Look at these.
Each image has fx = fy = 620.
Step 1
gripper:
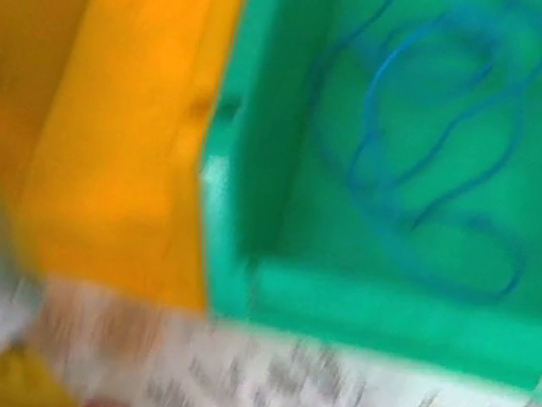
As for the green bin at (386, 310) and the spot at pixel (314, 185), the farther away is the spot at pixel (314, 185).
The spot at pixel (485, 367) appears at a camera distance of 190 millimetres.
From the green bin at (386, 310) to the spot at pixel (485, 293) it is 52 millimetres.
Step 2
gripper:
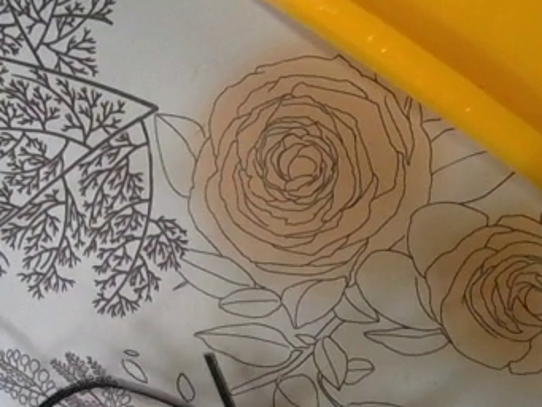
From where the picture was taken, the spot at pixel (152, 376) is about 116 millimetres away.
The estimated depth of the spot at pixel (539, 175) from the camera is 77 millimetres.
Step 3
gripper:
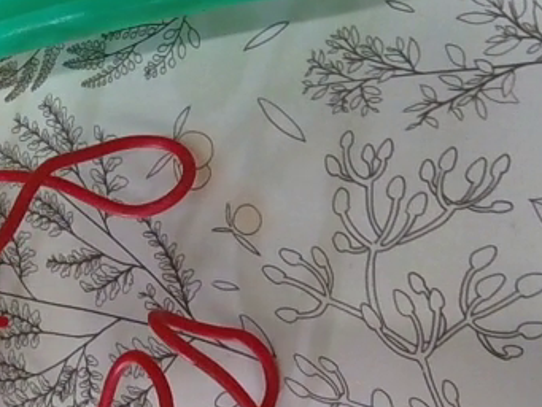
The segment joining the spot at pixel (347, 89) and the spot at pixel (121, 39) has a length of 57 millimetres.
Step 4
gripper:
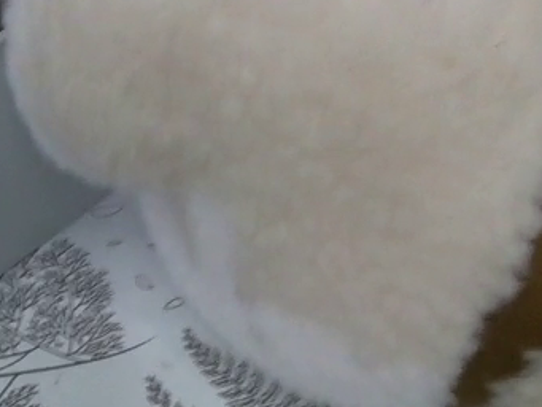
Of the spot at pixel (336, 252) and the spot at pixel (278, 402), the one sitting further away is the spot at pixel (278, 402).
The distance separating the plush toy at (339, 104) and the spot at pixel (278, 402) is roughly 101 millimetres.
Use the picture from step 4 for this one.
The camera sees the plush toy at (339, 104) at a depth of 98 millimetres.
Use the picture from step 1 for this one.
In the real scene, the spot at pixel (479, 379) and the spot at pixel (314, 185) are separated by 94 millimetres, point to point.
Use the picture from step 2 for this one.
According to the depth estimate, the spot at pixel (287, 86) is 109 millimetres from the camera.
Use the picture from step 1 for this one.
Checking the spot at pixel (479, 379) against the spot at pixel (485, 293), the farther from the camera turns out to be the spot at pixel (485, 293).
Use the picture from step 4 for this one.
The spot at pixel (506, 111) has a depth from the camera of 100 millimetres.
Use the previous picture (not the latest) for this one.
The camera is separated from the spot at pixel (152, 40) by 145 millimetres.
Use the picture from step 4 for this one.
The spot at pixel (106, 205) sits 208 millimetres from the camera.
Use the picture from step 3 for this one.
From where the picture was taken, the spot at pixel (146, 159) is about 146 millimetres away.
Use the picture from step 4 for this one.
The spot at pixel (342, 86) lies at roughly 97 millimetres from the camera.
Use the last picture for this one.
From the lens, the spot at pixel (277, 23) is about 96 millimetres away.
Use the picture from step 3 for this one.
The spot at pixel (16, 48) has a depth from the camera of 121 millimetres.
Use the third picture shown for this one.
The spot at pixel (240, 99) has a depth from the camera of 138 millimetres.
